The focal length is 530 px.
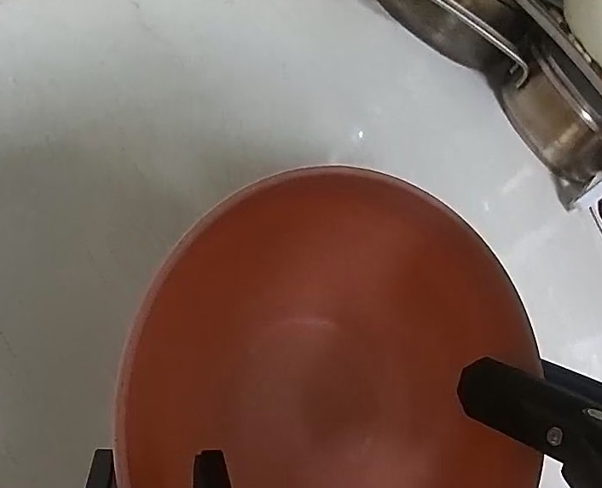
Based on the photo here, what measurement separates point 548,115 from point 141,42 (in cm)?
40.4

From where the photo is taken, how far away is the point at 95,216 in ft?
0.820

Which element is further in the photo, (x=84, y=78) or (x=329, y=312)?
(x=84, y=78)

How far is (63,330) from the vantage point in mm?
212

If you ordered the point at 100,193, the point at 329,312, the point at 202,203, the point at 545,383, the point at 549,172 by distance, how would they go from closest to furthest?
the point at 545,383, the point at 329,312, the point at 100,193, the point at 202,203, the point at 549,172

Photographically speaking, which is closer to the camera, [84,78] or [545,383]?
[545,383]

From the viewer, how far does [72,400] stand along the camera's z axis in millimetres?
198

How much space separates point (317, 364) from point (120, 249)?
0.137 m

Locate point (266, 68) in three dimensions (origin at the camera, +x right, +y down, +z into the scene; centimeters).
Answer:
(-2.0, -13.2, 38.0)

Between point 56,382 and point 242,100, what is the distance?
0.739 ft

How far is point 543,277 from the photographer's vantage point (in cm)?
41.9

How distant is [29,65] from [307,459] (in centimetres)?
28.3

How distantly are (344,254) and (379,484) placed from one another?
0.071m

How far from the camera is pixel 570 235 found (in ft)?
1.595

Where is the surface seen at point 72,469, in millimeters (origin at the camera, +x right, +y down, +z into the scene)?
(-91, 92, 183)

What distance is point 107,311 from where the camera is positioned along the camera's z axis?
227mm

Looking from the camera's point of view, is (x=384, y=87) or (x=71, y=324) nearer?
(x=71, y=324)

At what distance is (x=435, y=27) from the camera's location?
1.709 feet

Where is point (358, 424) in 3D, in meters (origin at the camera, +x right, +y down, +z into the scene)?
(0.019, 0.054, 0.153)

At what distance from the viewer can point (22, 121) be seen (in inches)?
10.25

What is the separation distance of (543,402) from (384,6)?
523 millimetres

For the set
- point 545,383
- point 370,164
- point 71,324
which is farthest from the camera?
point 370,164

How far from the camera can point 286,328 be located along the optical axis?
0.487 ft
